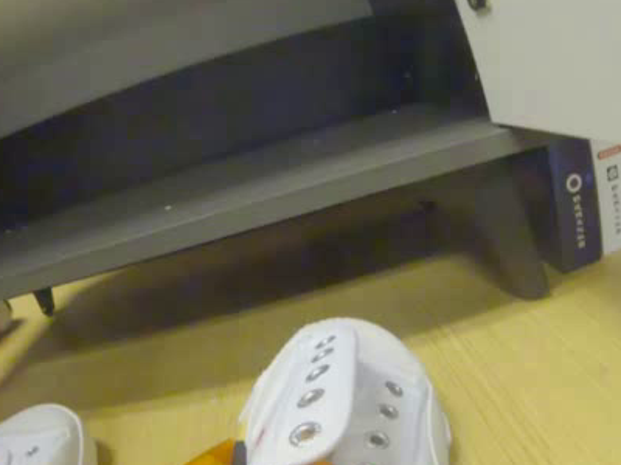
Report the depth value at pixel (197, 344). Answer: 37.3 centimeters.
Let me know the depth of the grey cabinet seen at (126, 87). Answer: 47.3 centimeters.
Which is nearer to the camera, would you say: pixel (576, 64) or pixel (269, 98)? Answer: Pixel (576, 64).
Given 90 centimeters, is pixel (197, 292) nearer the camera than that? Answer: Yes.
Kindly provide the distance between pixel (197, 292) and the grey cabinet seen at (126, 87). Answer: 25.3 centimeters.
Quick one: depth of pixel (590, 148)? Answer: 31.1 centimeters.
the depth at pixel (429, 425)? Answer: 17.2 centimeters.
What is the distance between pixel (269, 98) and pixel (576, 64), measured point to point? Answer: 35.7 centimeters.
